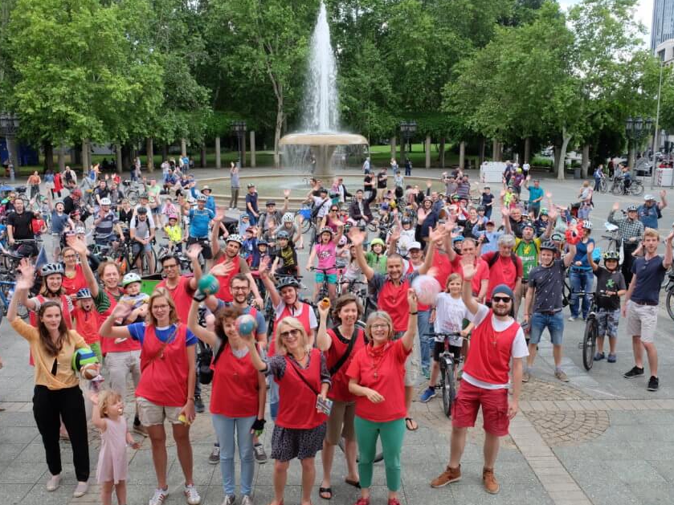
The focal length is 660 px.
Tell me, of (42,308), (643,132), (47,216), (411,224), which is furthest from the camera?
(643,132)

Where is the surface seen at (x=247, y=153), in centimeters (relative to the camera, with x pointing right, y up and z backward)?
(-862, 945, -6267)

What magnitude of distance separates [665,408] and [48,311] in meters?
6.68

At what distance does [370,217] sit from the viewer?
19.1m

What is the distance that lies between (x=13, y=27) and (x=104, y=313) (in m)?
35.2

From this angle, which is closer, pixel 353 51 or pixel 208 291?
pixel 208 291

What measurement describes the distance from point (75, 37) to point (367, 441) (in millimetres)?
35104

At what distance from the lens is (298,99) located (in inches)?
1866

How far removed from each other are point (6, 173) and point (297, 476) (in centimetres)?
4101

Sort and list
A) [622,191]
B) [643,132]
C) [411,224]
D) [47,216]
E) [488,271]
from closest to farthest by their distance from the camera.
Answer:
[488,271]
[411,224]
[47,216]
[622,191]
[643,132]

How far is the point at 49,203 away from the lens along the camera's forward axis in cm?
1961

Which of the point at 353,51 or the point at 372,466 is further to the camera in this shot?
the point at 353,51

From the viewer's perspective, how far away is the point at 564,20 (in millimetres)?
38728

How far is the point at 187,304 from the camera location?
6.86 meters

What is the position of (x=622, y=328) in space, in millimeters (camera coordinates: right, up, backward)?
(4643, -1241, -10794)

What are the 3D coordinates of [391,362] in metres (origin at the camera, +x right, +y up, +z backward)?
(0.42, -0.85, -5.07)

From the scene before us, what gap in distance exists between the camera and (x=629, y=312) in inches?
333

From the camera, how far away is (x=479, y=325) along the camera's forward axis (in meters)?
5.85

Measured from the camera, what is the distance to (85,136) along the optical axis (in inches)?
1403

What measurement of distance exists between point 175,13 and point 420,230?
117 feet

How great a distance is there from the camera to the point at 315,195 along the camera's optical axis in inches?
718

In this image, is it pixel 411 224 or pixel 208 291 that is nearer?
pixel 208 291

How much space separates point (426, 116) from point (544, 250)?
42.1 m
